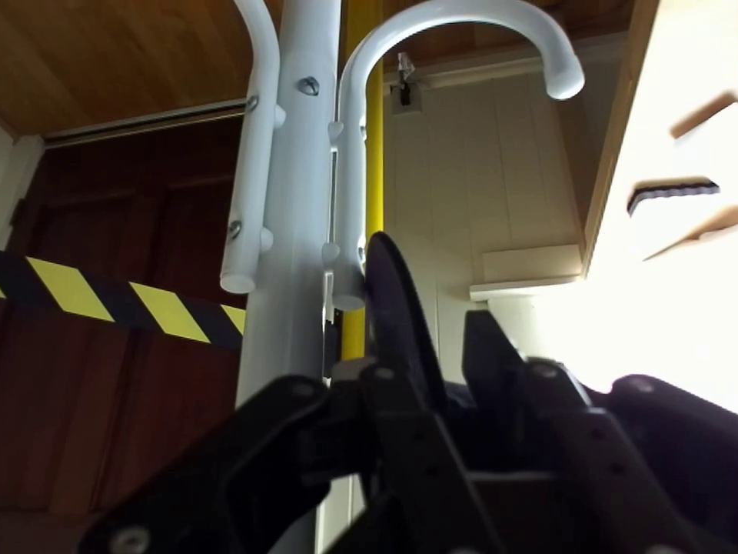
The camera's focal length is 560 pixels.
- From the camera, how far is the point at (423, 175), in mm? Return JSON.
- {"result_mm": 1307}
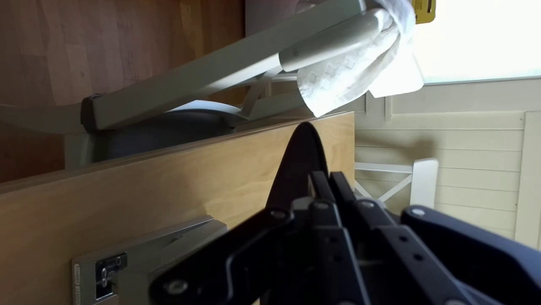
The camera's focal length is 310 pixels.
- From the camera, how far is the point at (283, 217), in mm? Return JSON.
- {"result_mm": 118}
